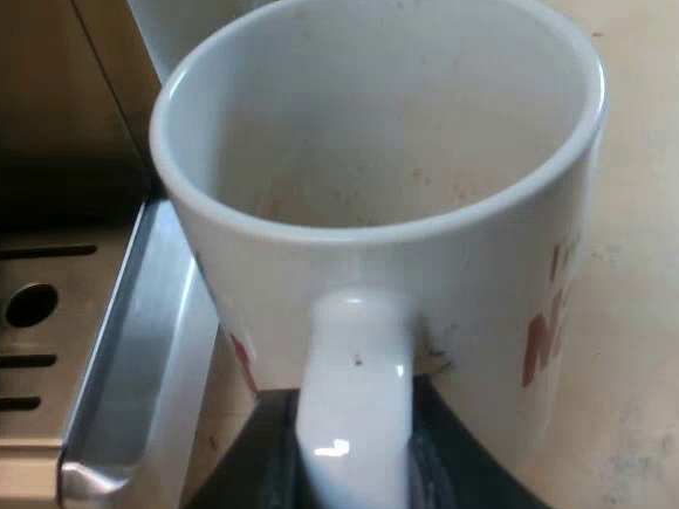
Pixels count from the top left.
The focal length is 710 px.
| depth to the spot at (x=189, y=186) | 12.5 cm. |
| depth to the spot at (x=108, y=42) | 23.8 cm. |
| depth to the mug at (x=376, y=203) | 18.9 cm. |
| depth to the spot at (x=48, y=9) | 22.8 cm. |
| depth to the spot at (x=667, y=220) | 31.1 cm. |
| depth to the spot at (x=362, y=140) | 17.9 cm. |
